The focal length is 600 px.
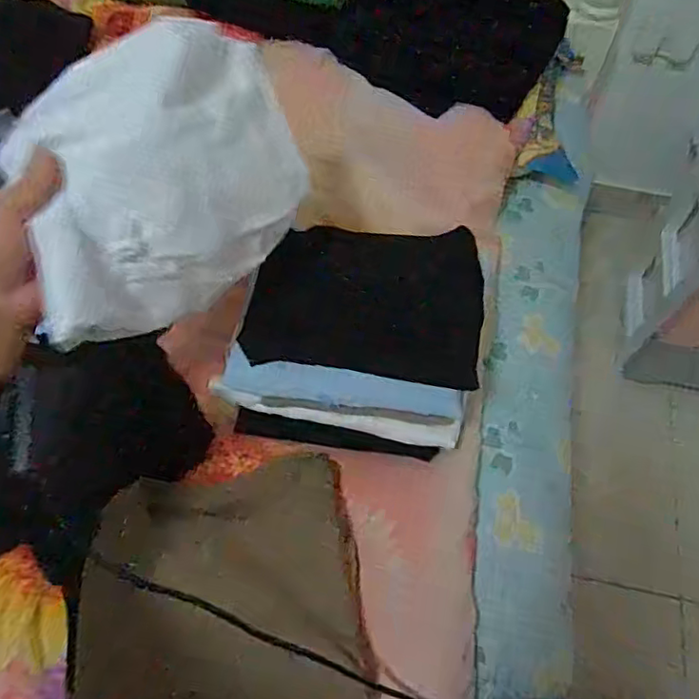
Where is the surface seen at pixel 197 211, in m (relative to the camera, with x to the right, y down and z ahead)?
(-0.117, -0.107, 0.461)

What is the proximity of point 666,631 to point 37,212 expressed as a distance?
1.13 meters

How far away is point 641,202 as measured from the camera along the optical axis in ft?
3.77

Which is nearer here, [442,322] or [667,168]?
[442,322]

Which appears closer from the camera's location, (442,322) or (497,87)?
(442,322)

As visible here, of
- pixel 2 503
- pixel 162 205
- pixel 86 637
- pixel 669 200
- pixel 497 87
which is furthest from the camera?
pixel 669 200

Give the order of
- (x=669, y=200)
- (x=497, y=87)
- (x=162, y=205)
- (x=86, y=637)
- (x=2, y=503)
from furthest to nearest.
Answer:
1. (x=669, y=200)
2. (x=497, y=87)
3. (x=2, y=503)
4. (x=86, y=637)
5. (x=162, y=205)

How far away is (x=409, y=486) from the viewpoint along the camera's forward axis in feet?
2.05

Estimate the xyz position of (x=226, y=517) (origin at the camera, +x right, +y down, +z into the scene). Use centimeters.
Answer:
(-11.4, 15.6, 57.5)

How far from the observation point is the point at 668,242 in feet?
3.57

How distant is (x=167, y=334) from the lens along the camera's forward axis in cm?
68.4

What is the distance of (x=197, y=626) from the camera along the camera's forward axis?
1.803ft

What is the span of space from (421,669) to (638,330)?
84.6 cm

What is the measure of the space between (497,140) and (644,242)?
593mm

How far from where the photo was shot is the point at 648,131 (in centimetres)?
110.3

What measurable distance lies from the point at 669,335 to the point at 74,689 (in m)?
1.05

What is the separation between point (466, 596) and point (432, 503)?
8.9cm

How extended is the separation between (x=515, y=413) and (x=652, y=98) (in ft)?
2.52

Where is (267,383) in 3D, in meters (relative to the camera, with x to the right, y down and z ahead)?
(-0.077, 0.032, 0.575)

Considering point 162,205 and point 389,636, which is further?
point 389,636

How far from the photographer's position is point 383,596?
56.7cm

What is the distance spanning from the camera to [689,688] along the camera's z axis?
0.97 meters

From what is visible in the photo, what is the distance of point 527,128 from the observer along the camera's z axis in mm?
758
